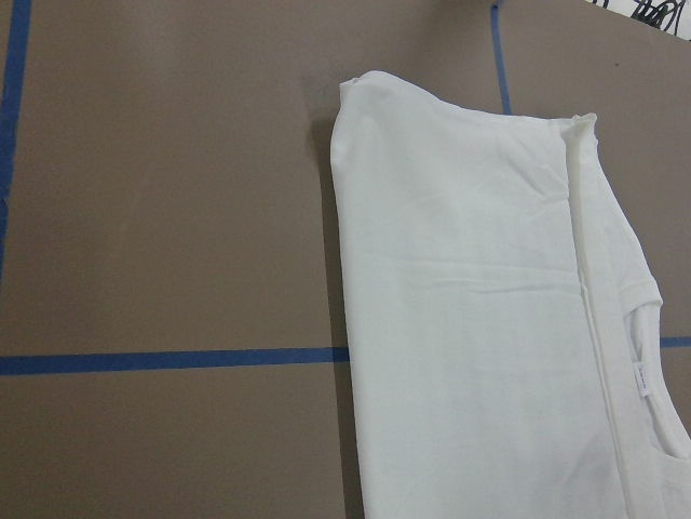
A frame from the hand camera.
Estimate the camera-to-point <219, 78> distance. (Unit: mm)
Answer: 360
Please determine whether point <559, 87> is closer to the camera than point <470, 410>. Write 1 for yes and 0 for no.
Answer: 0
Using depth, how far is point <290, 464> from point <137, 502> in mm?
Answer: 90
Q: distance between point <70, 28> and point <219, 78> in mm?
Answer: 97
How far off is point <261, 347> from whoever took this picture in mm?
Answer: 325
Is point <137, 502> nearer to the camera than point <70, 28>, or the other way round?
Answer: point <137, 502>
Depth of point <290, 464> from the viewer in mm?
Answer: 316
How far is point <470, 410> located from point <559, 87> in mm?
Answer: 352
